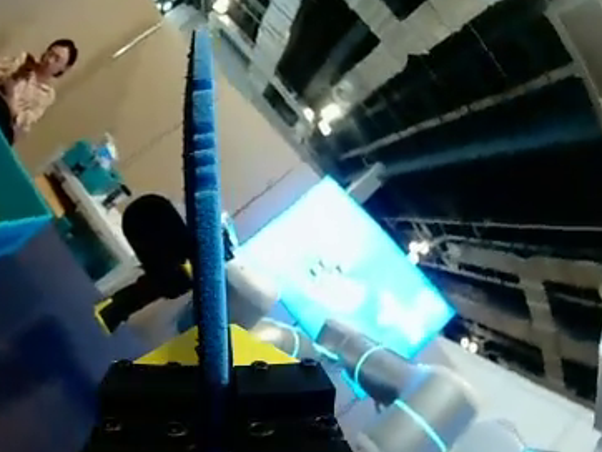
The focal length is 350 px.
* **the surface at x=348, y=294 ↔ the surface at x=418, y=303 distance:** 0.37 meters
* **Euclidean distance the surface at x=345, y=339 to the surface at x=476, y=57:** 3.89 meters
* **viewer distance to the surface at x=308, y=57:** 5.36 meters
